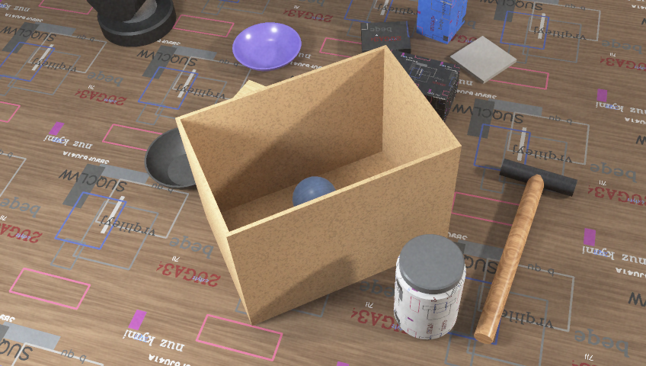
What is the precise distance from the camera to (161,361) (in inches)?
37.41

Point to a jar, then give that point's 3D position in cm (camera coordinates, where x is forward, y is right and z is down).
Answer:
(428, 286), at (84.6, 12.4, 12.1)

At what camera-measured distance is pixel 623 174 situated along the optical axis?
1097 millimetres

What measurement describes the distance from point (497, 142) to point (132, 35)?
2.219ft

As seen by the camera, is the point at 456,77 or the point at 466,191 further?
the point at 456,77

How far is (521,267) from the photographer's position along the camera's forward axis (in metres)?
1.01

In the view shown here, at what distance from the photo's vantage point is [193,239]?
3.498 feet

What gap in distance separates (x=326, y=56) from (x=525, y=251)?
50.6 centimetres

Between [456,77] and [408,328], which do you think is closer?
[408,328]

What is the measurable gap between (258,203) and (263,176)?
0.165ft

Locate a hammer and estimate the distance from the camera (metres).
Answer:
(517, 239), 1.007 metres

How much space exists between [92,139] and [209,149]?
0.32 metres

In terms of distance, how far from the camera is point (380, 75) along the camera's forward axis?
1.01 metres

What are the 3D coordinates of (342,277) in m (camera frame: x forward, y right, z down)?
(0.981, 0.027, 0.129)

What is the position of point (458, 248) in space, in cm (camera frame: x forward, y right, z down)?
(87.5, 16.5, 8.0)

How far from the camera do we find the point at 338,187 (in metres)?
1.11

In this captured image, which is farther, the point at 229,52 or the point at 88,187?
the point at 229,52

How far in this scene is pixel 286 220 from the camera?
0.83 m

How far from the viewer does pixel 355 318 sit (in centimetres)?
97.4
